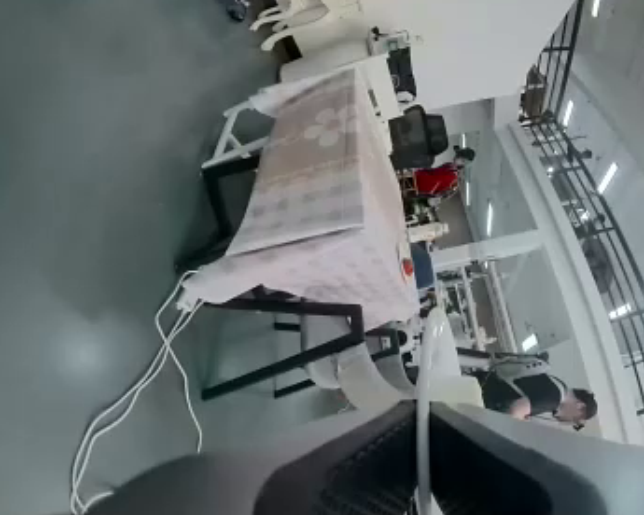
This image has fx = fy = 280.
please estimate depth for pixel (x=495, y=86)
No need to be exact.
Around 2.2 m
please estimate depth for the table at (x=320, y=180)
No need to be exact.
Around 0.7 m
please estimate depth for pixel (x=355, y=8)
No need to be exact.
Around 1.5 m
